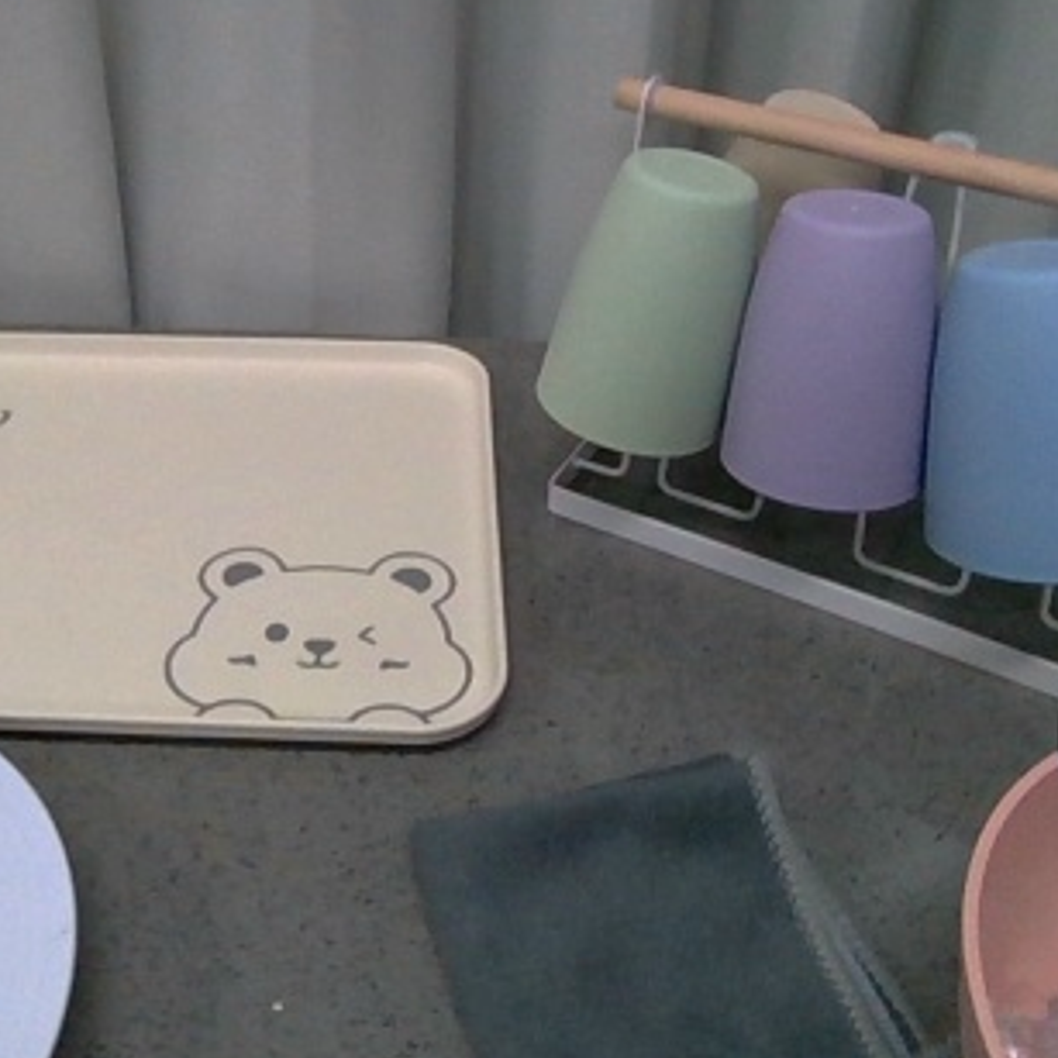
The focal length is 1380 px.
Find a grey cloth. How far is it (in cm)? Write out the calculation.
Position in the image: (653, 959)
Endpoints: (463, 1029), (859, 938)
Size in pixels = sqrt((859 - 463)^2 + (1029 - 938)^2) = 406 px
True size: about 11.6 cm
Depth = focal length * true size / size in pixels = 1380 * 11.6 / 406 = 39.4 cm
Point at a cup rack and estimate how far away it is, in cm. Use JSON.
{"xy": [821, 584], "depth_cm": 54.6}
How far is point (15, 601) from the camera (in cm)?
55.1
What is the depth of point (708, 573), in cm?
56.6
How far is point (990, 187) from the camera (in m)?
0.50
